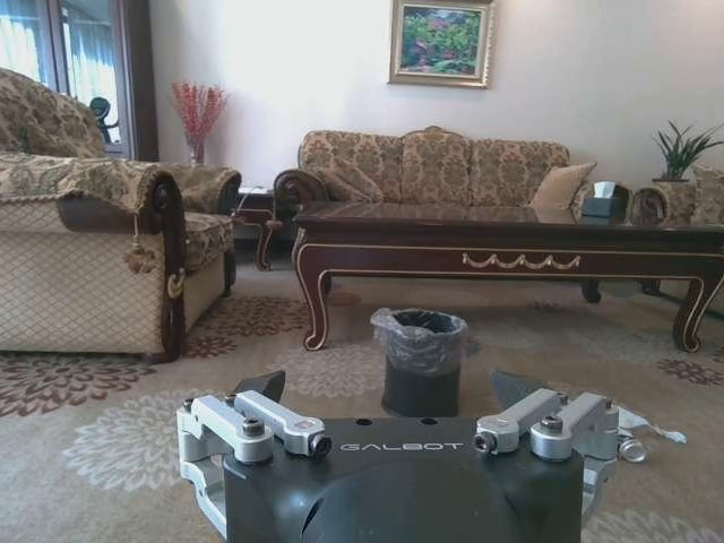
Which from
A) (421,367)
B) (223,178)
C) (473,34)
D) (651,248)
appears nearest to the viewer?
(421,367)

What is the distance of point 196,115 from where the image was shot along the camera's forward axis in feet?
10.801

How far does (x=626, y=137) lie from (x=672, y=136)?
0.410m

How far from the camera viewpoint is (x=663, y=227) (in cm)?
165.8

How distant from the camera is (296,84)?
344.8cm

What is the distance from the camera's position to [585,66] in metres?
3.522

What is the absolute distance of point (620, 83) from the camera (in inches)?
140.25

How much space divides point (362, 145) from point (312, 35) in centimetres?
94.5

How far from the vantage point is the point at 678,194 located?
8.333 feet

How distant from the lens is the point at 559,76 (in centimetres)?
353.1

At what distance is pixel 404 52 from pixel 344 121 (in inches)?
27.35

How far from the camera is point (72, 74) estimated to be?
9.866 ft

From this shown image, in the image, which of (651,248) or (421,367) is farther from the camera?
(651,248)

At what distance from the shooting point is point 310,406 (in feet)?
4.231

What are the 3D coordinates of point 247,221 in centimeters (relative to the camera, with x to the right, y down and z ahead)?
(-72.4, -35.3, 278.1)

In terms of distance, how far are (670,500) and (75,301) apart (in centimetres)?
170.5

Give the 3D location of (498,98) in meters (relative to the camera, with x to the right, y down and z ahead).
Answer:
(1.081, -1.433, 3.552)

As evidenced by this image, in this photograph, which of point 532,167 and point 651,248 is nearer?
point 651,248

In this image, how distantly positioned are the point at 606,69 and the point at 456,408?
137.20 inches

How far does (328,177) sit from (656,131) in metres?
2.832

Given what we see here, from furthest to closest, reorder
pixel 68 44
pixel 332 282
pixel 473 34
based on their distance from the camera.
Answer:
pixel 473 34 → pixel 68 44 → pixel 332 282

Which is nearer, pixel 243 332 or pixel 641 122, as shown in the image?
pixel 243 332

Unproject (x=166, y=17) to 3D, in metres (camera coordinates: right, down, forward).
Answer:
(-1.461, -1.937, 3.286)
